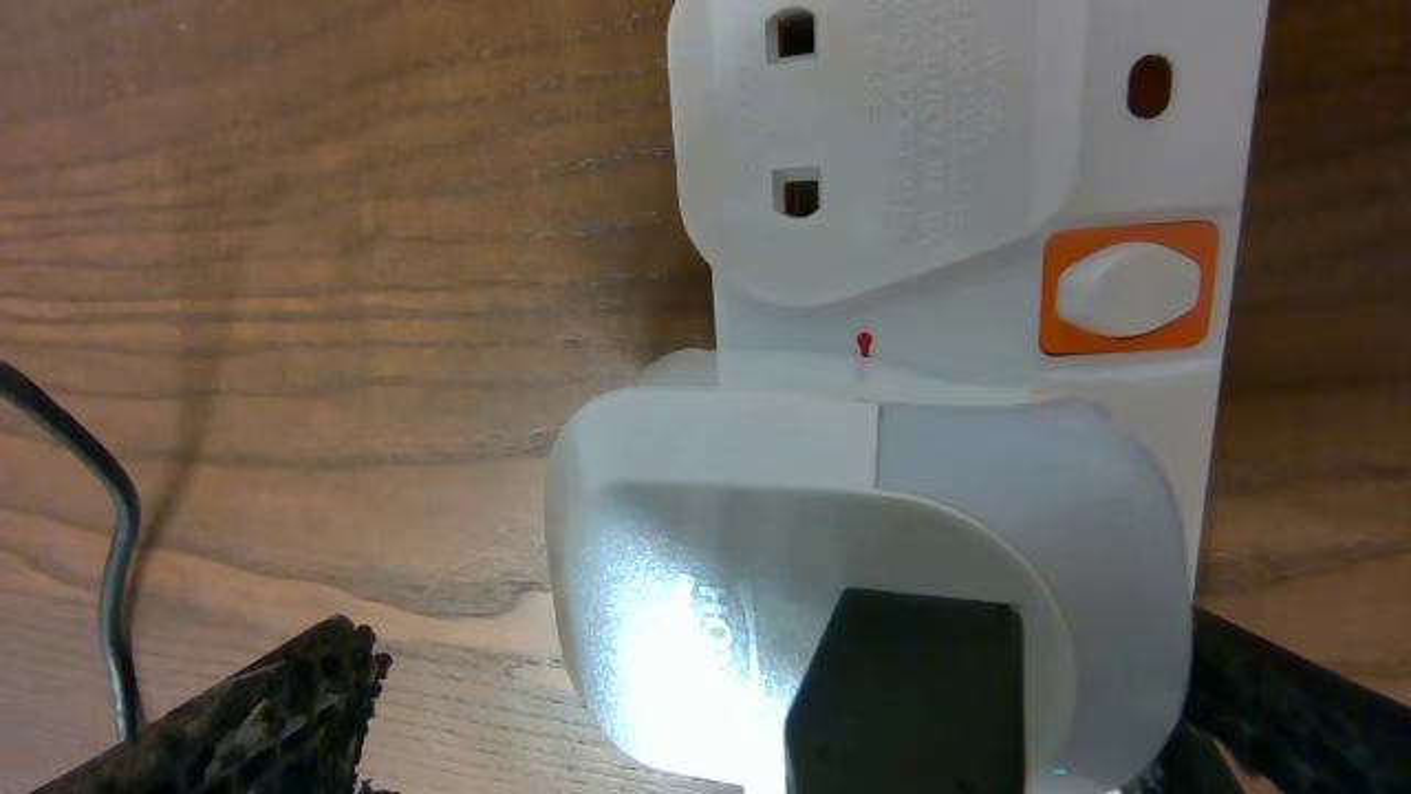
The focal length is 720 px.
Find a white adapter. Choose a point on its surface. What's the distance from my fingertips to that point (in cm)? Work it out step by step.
Where the fingertips would meet: pixel (697, 656), depth ≈ 9.5 cm
White adapter: pixel (962, 157), depth ≈ 8.2 cm
Ahead = object depth - fingertip depth = 8.2 - 9.5 = -1.3 cm
Right of the fingertips ≈ 3.0 cm
Down from the fingertips ≈ -6.2 cm
Total distance = √(ahead² + right² + down²) = √((-1.3)² + 3.0² + (-6.2)²) = 7.0 cm
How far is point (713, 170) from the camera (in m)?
0.091
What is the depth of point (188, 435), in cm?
17.6
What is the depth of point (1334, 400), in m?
0.103
